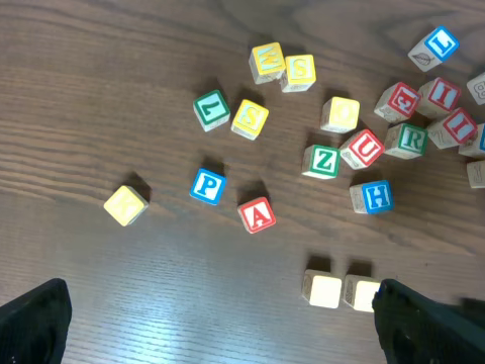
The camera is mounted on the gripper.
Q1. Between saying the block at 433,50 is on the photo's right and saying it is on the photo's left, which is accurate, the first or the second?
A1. the first

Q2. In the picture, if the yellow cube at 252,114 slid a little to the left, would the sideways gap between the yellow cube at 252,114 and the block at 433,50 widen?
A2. yes

